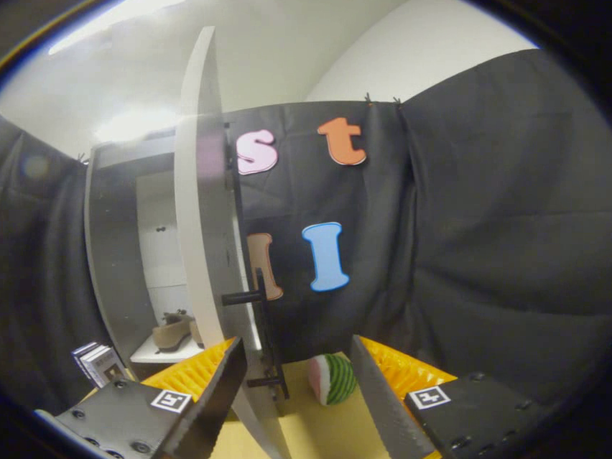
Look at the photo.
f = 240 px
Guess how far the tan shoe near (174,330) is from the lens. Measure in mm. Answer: About 481 millimeters.
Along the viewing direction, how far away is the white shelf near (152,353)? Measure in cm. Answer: Its depth is about 41.0 centimeters.
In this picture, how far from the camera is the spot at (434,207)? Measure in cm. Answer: Around 85.7 centimeters.
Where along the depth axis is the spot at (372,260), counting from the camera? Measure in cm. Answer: Depth: 91.5 centimeters.
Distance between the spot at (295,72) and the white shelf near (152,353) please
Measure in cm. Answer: Roughly 240.1 centimeters.
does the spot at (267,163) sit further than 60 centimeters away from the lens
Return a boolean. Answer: True
